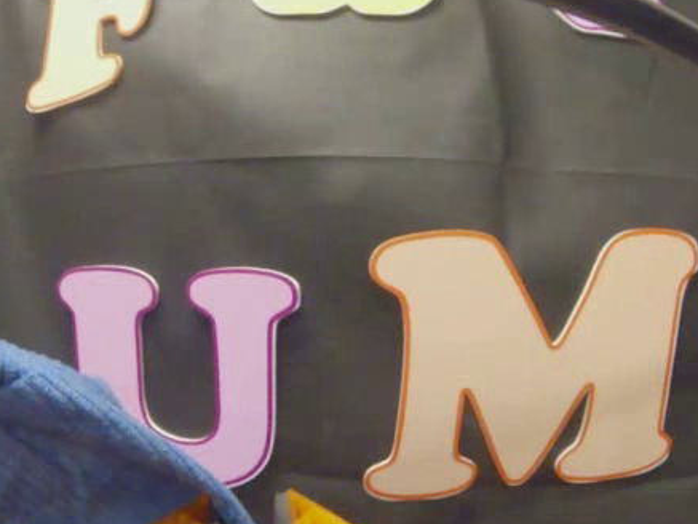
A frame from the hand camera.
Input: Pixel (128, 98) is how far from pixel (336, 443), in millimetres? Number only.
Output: 534
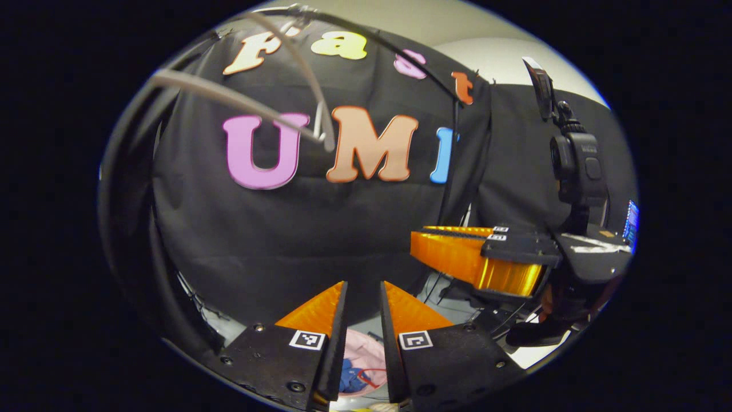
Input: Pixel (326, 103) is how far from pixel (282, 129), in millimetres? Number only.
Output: 165
